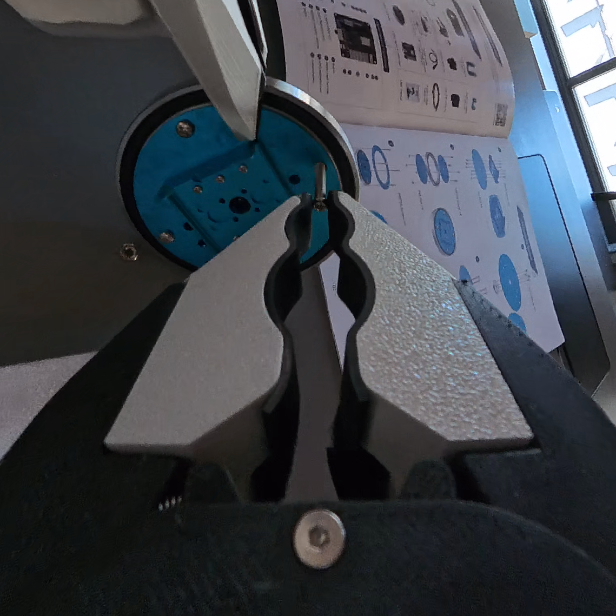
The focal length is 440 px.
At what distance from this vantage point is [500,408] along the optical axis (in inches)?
2.80

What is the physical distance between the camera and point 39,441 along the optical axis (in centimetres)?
7.1

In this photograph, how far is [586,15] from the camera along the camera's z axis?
8.545ft

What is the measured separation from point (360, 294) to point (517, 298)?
33.9cm

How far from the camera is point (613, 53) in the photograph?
8.499ft

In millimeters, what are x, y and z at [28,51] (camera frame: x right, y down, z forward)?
(-113, -106, 168)

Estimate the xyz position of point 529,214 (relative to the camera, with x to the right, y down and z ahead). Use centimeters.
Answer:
(22.6, -9.8, 41.9)

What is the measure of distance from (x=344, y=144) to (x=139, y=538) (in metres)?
0.133

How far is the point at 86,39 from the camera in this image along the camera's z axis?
18.0 centimetres

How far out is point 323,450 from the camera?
0.243 meters

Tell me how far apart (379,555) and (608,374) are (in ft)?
1.799

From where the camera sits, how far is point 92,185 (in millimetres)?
180

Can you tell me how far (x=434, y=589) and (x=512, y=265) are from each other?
1.267ft

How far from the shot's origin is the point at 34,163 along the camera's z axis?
16.8 cm

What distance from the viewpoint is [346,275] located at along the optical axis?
10.5cm

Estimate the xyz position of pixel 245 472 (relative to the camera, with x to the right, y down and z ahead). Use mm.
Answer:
(-10, 26, 80)
